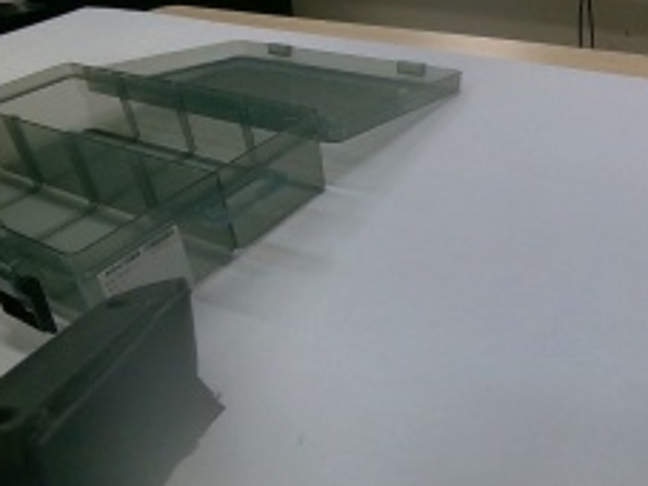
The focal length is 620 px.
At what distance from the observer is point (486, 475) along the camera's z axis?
0.547 feet

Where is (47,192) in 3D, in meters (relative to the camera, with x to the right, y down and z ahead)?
(-0.141, -0.025, 0.350)

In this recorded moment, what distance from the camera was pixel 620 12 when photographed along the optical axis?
4.458ft

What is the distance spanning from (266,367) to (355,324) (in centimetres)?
3.5

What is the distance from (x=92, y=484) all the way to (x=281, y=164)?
21.8 cm

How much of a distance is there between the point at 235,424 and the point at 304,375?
1.06 inches

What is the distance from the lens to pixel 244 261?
27.4cm

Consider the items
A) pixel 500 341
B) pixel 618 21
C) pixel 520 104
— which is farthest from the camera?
pixel 618 21

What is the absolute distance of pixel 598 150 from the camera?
1.000ft

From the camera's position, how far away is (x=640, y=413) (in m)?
0.173

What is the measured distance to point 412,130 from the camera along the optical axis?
355 millimetres

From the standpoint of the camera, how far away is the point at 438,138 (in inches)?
13.45

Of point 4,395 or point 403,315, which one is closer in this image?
point 4,395

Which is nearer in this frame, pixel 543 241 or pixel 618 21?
pixel 543 241

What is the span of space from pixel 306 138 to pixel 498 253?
4.02 inches

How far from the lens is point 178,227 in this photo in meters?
0.243

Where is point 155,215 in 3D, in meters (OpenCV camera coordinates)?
(-0.059, -0.009, 0.235)

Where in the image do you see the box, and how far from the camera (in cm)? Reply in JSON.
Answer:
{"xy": [109, 164], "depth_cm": 30.0}
